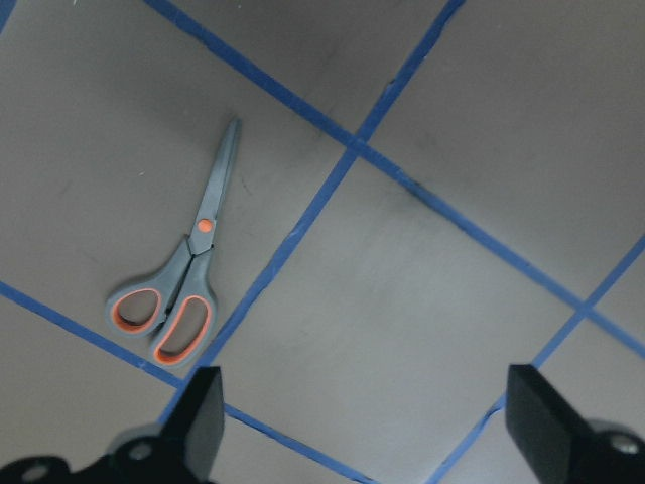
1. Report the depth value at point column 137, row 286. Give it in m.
0.339 metres
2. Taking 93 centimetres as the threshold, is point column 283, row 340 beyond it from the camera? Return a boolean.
false
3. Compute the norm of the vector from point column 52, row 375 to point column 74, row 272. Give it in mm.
83 millimetres
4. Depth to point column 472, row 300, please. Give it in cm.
37.7 centimetres
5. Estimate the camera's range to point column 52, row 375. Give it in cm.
35.7 centimetres
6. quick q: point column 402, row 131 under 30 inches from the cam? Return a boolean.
true
